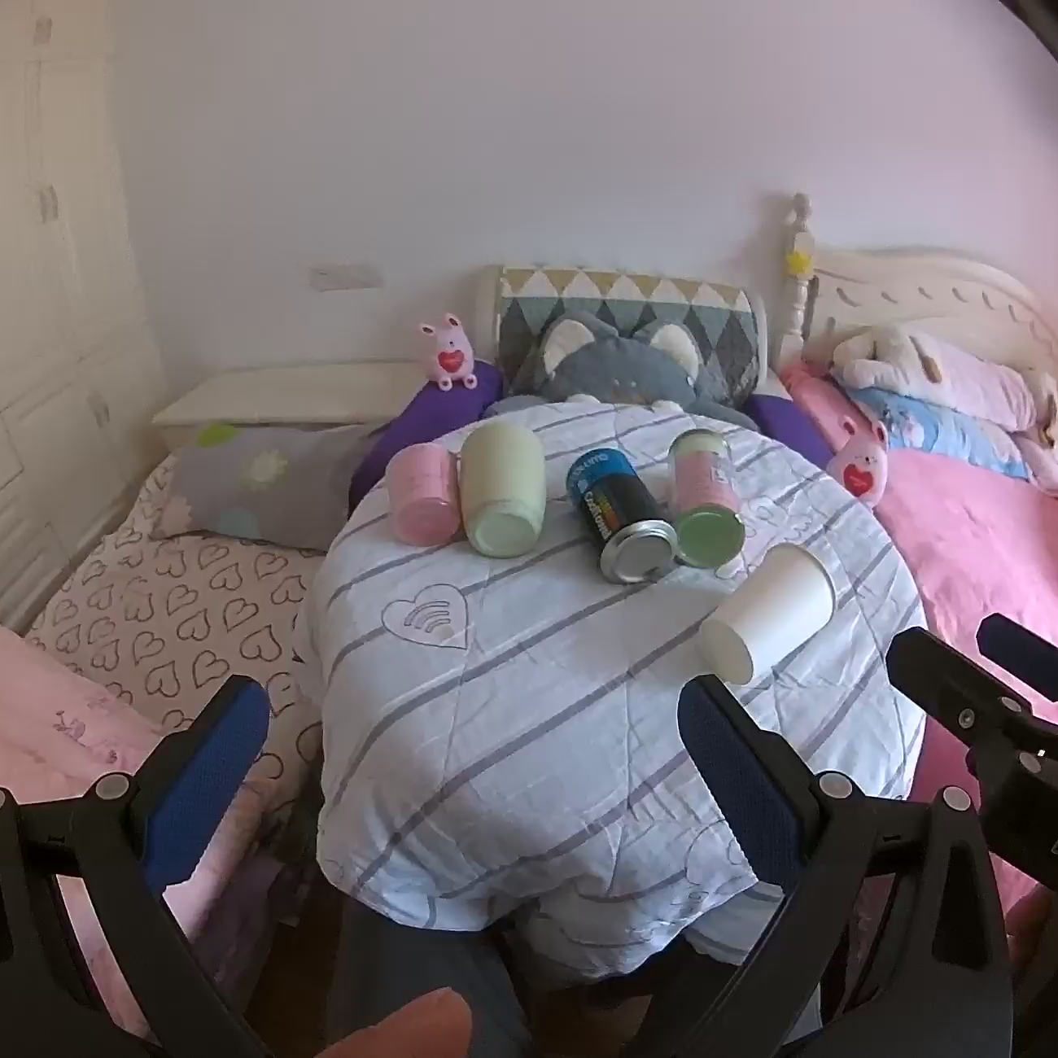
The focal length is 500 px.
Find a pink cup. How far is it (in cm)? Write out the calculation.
Pixel: (420, 475)
Edge pixels: (417, 444), (430, 545)
Apparent size = √((430 − 417)² + (545 − 444)²) = 102 px
True size ≈ 9.0 cm
Depth = focal length × true size ÷ apparent size = 500 × 9.0 ÷ 102 = 44.1 cm
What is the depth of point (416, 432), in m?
0.928
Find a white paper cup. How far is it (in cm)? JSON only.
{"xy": [786, 601], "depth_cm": 28.3}
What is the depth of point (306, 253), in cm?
139.1
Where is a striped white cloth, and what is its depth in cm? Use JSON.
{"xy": [505, 762], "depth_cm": 27.5}
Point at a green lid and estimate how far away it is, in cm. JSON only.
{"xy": [709, 534], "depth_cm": 37.7}
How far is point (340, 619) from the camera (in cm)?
37.9
